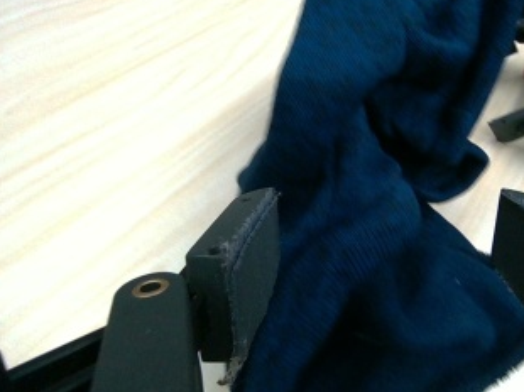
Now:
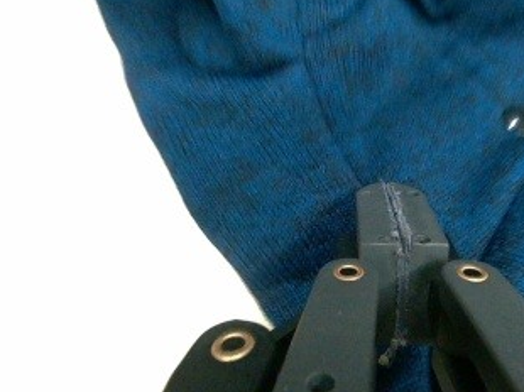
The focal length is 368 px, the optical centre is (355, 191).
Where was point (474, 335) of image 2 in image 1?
on the gripper
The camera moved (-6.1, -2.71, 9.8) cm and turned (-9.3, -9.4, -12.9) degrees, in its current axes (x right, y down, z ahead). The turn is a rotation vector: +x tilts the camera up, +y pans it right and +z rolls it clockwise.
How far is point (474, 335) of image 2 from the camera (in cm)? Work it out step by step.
In image 1: it moves with the camera, so can't triangulate
Estimated depth ≈ 5.9 cm
